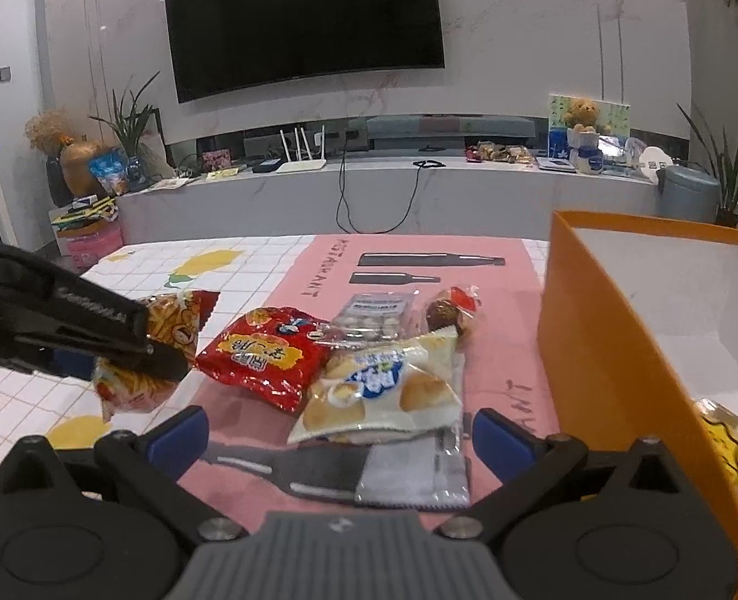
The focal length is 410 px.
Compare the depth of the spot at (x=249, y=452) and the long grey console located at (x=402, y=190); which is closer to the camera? The spot at (x=249, y=452)
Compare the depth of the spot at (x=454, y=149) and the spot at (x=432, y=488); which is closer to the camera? The spot at (x=432, y=488)
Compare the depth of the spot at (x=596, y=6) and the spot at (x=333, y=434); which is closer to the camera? The spot at (x=333, y=434)
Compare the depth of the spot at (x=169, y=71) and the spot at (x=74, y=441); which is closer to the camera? The spot at (x=74, y=441)
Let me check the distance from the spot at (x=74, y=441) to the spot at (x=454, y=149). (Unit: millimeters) ~1684 millimetres
